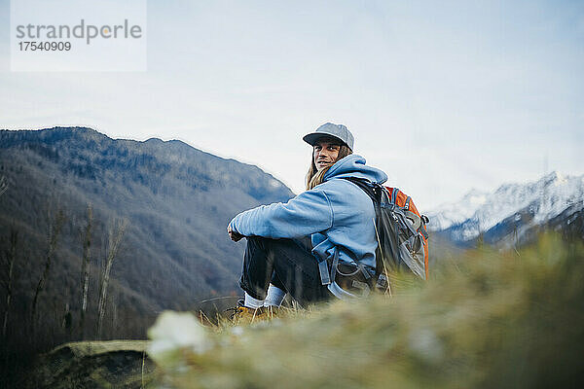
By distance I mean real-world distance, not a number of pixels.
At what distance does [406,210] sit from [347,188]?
56cm

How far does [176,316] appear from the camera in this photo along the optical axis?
4.13 feet

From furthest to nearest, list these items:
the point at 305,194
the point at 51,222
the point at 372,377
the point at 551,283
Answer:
the point at 51,222 → the point at 305,194 → the point at 551,283 → the point at 372,377

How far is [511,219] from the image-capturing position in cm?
186

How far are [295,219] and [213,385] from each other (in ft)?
7.08

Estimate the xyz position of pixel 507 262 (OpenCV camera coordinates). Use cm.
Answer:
(57, 18, 117)

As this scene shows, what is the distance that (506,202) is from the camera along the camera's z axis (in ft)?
7.47

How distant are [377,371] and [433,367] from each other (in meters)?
0.11

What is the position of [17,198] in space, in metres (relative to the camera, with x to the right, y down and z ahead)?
(-45.34, 0.72, 73.00)

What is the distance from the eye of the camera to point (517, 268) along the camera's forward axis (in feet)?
3.58

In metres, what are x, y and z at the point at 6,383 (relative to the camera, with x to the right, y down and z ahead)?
(-8.35, 5.53, 12.94)

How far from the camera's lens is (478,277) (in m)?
1.18

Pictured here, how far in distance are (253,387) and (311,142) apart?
383 cm

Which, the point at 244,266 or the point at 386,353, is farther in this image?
the point at 244,266

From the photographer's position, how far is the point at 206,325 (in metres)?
2.39

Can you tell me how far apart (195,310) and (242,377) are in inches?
75.8

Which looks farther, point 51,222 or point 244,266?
point 51,222

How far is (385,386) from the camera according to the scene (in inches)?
30.1

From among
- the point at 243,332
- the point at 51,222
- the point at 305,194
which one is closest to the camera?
the point at 243,332

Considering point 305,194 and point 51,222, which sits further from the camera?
point 51,222

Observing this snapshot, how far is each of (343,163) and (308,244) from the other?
0.69 m

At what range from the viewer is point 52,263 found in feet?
212

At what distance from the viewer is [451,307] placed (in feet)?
3.41
